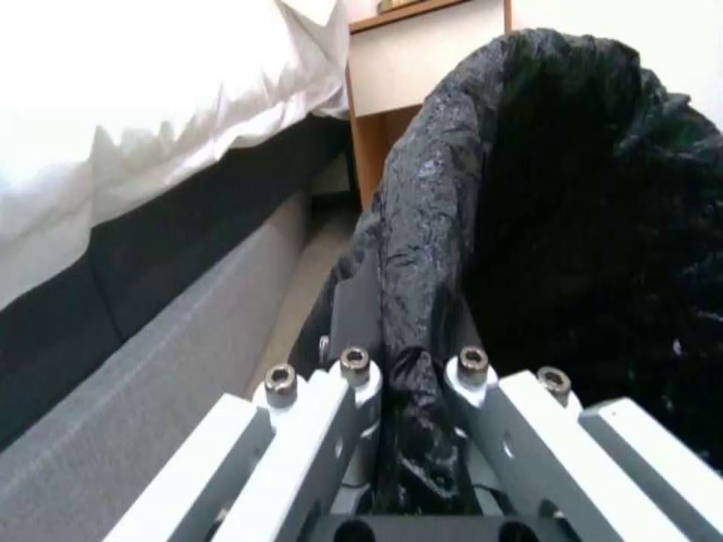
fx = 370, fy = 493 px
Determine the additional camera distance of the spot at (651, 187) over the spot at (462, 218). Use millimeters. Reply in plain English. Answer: Depth-wise, the spot at (651, 187) exceeds the spot at (462, 218) by 71 mm.
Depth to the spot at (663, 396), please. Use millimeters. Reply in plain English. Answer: The spot at (663, 396) has a depth from the camera of 199 mm.
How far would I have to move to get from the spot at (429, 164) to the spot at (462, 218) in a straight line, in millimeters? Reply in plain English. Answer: Taking depth into account, the spot at (429, 164) and the spot at (462, 218) are 17 mm apart.
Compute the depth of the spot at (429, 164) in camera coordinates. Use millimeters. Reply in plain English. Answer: The spot at (429, 164) is at a depth of 116 mm.
